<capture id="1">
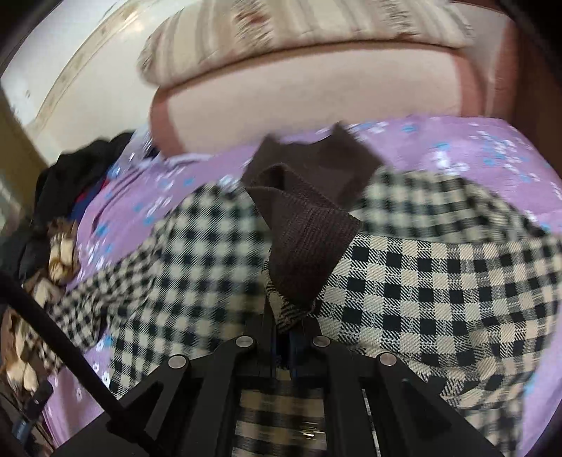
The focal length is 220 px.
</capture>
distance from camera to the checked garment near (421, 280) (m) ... 0.132
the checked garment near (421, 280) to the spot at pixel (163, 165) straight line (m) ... 0.540
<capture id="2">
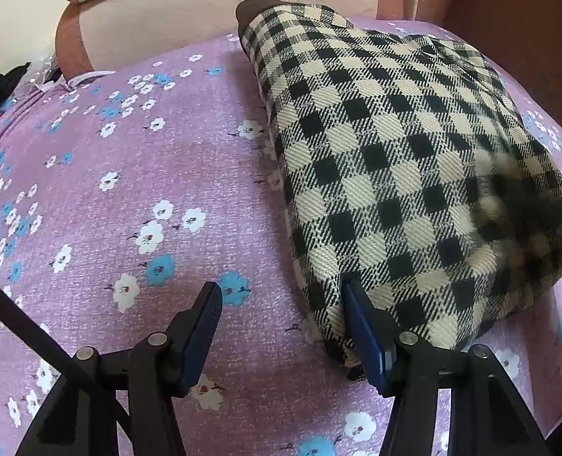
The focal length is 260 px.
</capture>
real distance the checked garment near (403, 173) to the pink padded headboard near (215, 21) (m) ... 0.497
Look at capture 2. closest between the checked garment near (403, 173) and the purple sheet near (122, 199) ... checked garment
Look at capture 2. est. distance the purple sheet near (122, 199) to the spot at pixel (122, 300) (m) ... 0.086
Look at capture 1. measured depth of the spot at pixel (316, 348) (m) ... 0.075
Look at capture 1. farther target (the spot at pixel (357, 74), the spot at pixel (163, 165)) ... spot at pixel (163, 165)
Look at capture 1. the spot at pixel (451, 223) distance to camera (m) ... 0.147
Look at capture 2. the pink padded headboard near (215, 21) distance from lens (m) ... 0.383
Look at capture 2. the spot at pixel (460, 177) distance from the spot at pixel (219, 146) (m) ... 0.183
